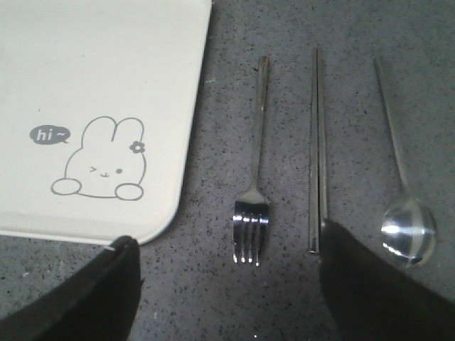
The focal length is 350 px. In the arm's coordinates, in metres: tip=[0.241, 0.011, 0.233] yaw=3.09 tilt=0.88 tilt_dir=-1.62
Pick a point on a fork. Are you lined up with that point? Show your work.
Fork: pixel (250, 218)
Spot straight below the gripper: (235, 309)
Offset right in the image ≈ 0.012 m
Offset up in the image ≈ 0.059 m
Image right, in the arm's axes = (cos(yaw), sin(yaw)) = (cos(3.09), sin(3.09)) = (-0.999, 0.052)
Image up, in the arm's axes = (-sin(yaw), cos(yaw)) = (-0.052, -0.999)
Move = offset right × image right + offset up × image up = 0.012 × (-0.999, 0.052) + 0.059 × (-0.052, -0.999) = (-0.015, -0.058) m
Target = tip + move = (0.241, 0.011) + (-0.015, -0.058) = (0.226, -0.047) m
Length of the move = √((-0.015)² + (-0.058)²) = 0.060 m
Lined up (within 0.02 m)? 0.060 ≥ 0.02, so no
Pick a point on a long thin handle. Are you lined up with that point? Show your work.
Long thin handle: pixel (263, 72)
Spot straight below the gripper: (235, 309)
Offset right in the image ≈ 0.030 m
Offset up in the image ≈ 0.193 m
Image right, in the arm's axes = (cos(yaw), sin(yaw)) = (cos(3.09), sin(3.09)) = (-0.999, 0.052)
Image up, in the arm's axes = (-sin(yaw), cos(yaw)) = (-0.052, -0.999)
Move = offset right × image right + offset up × image up = 0.030 × (-0.999, 0.052) + 0.193 × (-0.052, -0.999) = (-0.040, -0.191) m
Target = tip + move = (0.241, 0.011) + (-0.040, -0.191) = (0.201, -0.180) m
Length of the move = √((-0.040)² + (-0.191)²) = 0.195 m
Lined up (within 0.02 m)? 0.195 ≥ 0.02, so no
